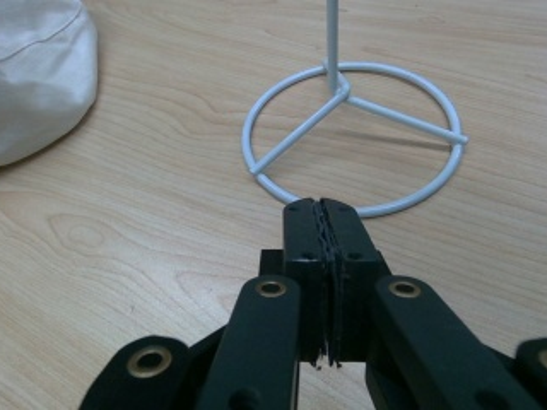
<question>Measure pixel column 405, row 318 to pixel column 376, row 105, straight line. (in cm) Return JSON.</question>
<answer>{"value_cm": 19}</answer>
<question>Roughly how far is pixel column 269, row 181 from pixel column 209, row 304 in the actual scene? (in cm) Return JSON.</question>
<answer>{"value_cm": 8}</answer>
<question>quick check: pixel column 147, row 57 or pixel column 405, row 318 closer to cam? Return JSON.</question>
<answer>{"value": "pixel column 405, row 318"}</answer>
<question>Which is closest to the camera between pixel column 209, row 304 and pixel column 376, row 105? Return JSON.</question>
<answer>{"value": "pixel column 209, row 304"}</answer>
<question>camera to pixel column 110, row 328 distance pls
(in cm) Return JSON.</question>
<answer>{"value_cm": 18}</answer>
